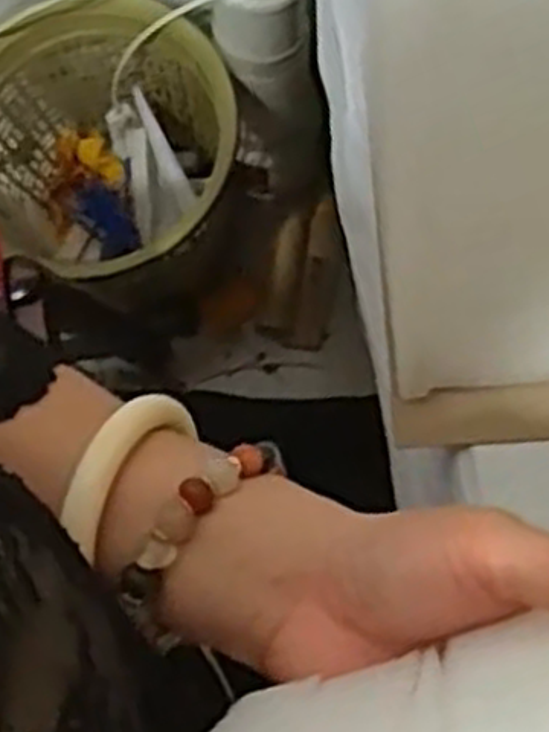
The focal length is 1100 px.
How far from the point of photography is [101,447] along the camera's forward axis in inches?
14.30

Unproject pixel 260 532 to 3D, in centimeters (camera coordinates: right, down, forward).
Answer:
(-0.4, 5.2, 35.0)

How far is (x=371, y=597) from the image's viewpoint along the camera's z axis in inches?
12.76

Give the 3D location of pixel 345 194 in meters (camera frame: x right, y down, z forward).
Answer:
(0.035, -0.084, 0.531)

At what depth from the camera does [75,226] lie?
1.124 meters

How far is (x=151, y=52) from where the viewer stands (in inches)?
42.60

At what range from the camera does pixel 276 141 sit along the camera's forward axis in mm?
1139

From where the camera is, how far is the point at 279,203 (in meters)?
1.184

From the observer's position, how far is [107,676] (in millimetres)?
300

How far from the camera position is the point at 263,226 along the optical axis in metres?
1.186

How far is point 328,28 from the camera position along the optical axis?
1.774 feet

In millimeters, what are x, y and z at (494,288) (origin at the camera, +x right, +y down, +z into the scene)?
(86, -30, 422)

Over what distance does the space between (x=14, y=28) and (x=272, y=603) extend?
75.4cm
